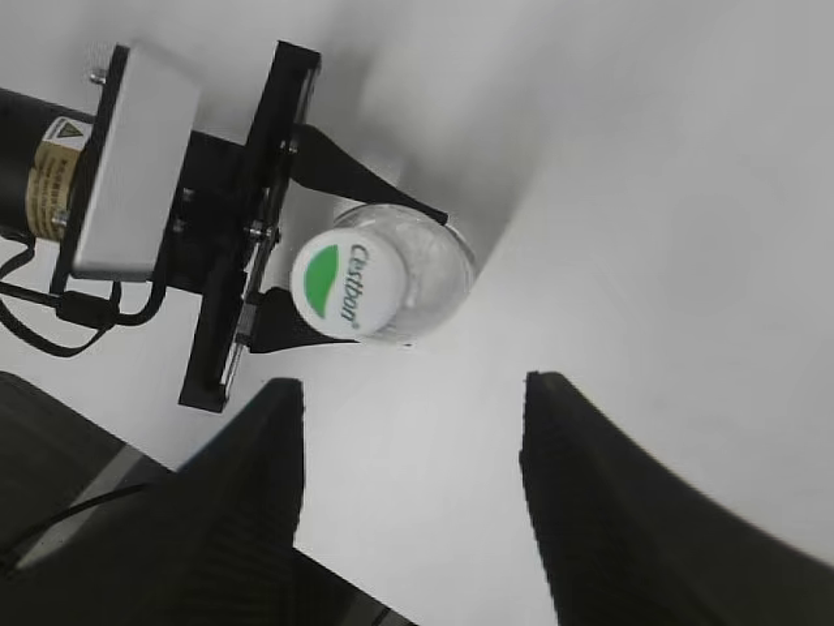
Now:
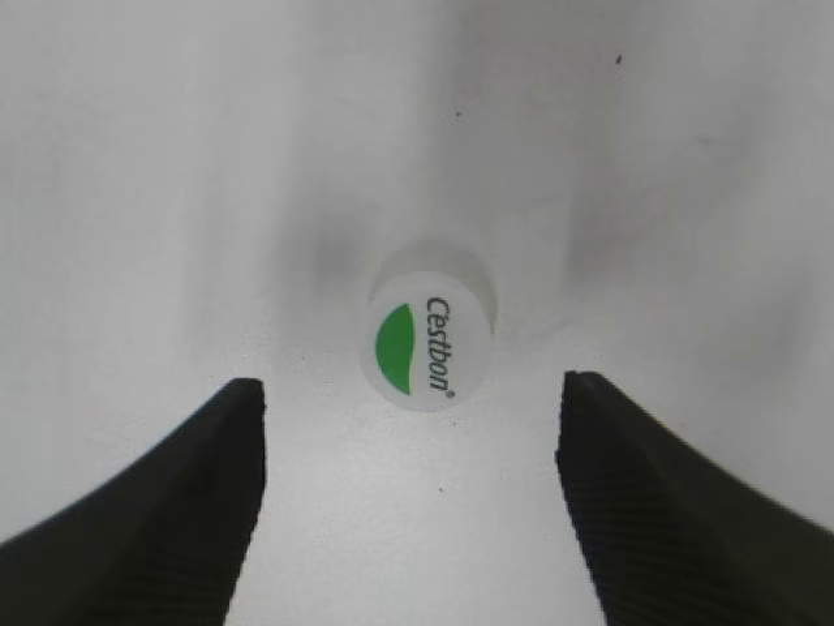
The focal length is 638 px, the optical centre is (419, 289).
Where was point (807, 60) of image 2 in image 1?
out of view
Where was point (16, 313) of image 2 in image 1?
[486, 336]
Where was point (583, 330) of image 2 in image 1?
[728, 439]
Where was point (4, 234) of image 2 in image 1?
[498, 303]
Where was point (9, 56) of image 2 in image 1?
[537, 239]
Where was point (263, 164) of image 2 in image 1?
[621, 319]
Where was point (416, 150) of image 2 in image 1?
[688, 339]
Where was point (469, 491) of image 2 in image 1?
hidden
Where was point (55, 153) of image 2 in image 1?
[537, 281]
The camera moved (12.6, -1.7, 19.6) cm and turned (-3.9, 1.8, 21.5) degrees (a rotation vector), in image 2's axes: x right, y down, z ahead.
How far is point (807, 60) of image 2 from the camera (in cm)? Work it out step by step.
Match in image 1: out of view, so can't triangulate
Estimated depth ≈ 13.6 cm
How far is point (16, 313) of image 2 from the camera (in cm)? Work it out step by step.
Match in image 1: (486, 336)
Lens distortion: small
Corrected for the turn = (486, 336) rotated by (3.9, -1.8, -21.5) degrees = (471, 269)
Disparity in x = 471 - 16 = 455 px
Pixels from centre = 471 - 419 = 52 px
Depth = (focal length · move right - pixels from centre · move ahead) / disparity = (638 · 12.6 - 52 · 19.6) / 455 = (8038.8 - 1019.2) / 455 = 7019.6 / 455 = 15.4 cm
